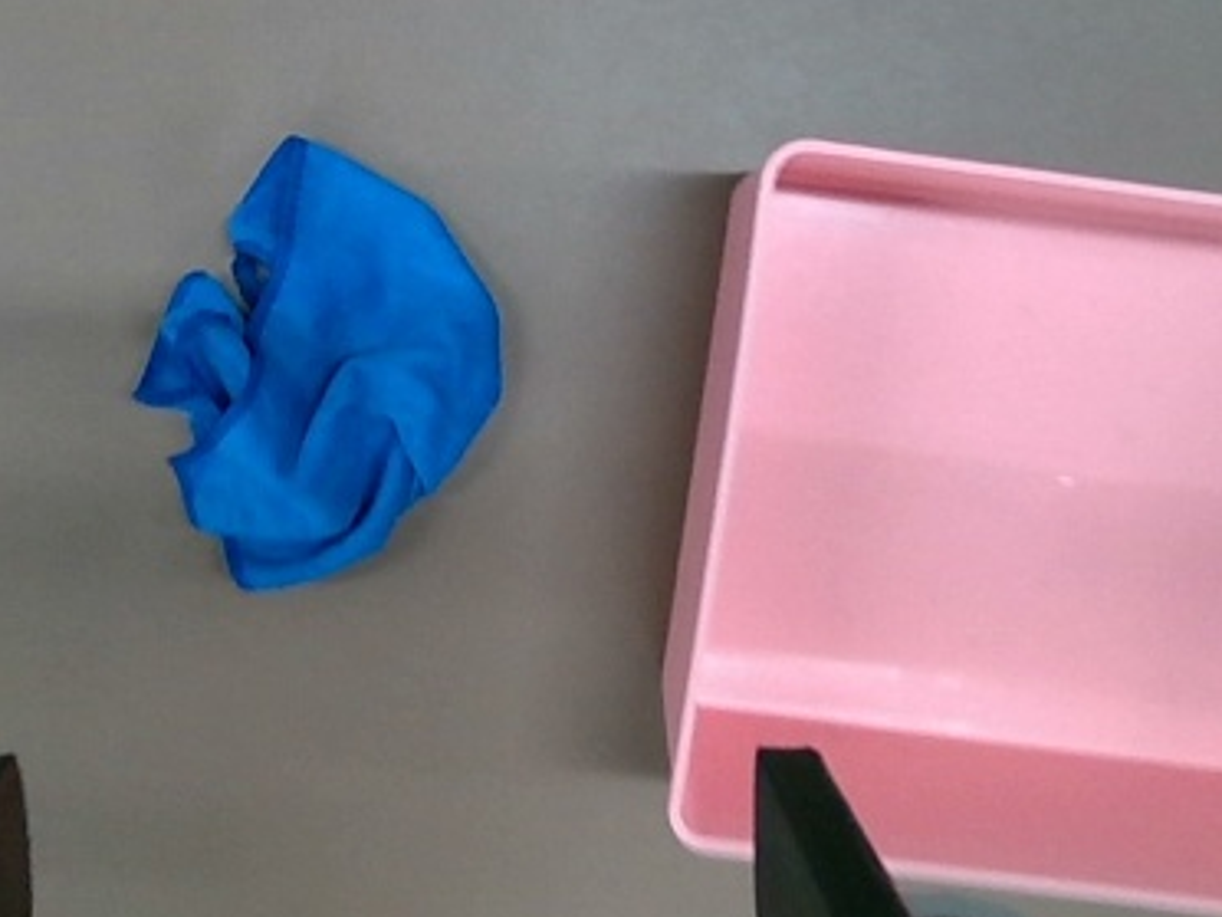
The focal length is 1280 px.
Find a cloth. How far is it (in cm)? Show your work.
Pixel: (339, 389)
Endpoints: (204, 531), (436, 212)
Size in pixels = sqrt((436 - 204)**2 + (531 - 212)**2) = 394 px
Real size ~ 15.8 cm
Distance = focal length * real size / size in pixels = 1280 * 15.8 / 394 = 51.3 cm
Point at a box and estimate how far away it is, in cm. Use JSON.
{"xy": [1105, 504], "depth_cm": 51.4}
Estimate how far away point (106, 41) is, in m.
0.507
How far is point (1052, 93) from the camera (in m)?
0.499
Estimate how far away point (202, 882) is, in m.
0.546
